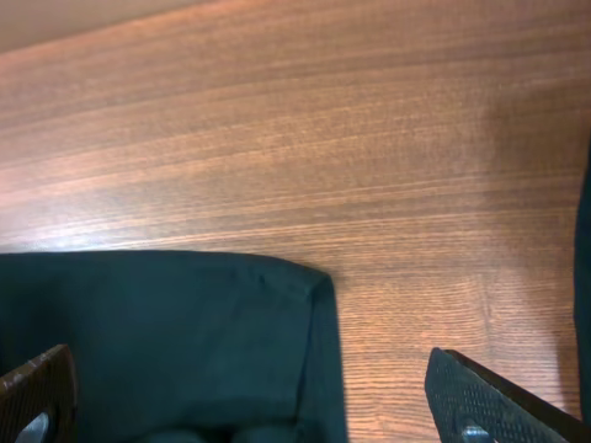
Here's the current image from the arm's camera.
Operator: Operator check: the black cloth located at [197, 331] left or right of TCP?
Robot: It's left for the black cloth located at [197, 331].
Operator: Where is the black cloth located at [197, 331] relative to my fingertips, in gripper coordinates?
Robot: Shift 1.9 in left, 5.2 in down and 6.7 in forward.
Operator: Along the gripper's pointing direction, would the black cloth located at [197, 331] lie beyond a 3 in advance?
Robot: yes
